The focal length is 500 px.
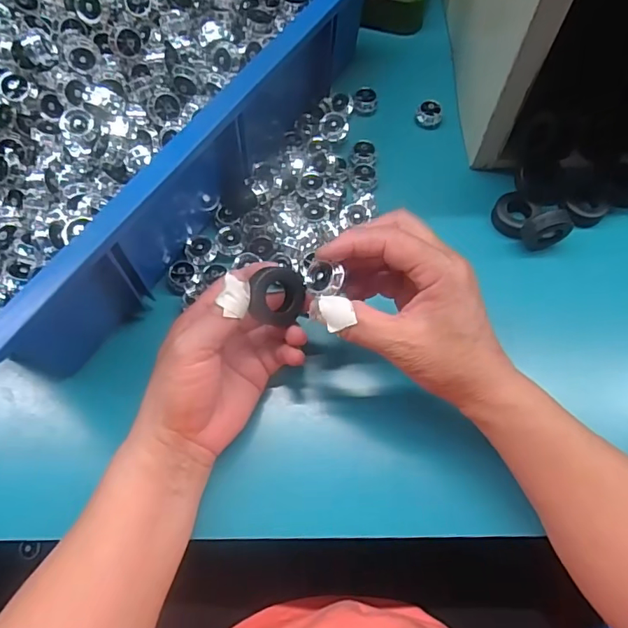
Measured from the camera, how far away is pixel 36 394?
0.359 metres

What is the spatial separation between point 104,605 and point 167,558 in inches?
1.52

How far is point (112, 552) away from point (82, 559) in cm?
1.6

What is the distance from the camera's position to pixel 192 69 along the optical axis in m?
0.388

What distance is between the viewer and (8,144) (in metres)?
0.381

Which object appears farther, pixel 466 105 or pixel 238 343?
pixel 466 105

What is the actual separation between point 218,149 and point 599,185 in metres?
0.329

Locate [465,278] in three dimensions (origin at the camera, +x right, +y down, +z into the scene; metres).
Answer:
(0.084, -0.019, 0.276)

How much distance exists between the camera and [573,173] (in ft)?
1.452

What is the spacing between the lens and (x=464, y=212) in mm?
443

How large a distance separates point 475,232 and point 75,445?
36.3cm

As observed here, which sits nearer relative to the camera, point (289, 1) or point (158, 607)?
point (158, 607)

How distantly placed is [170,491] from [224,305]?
114 millimetres

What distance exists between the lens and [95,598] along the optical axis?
266mm

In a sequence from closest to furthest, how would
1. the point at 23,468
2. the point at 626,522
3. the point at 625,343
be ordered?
the point at 626,522 < the point at 23,468 < the point at 625,343

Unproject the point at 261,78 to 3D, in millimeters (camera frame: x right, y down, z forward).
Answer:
(-37, -164, 349)

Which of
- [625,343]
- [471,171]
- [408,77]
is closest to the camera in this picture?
[625,343]

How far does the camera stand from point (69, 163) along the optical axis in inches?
14.00

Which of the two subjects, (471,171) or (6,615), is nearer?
(6,615)

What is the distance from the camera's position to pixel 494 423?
0.944 ft

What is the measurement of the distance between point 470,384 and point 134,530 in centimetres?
20.5

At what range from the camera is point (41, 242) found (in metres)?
0.306

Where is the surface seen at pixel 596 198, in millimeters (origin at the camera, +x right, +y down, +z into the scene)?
(245, -100, 435)
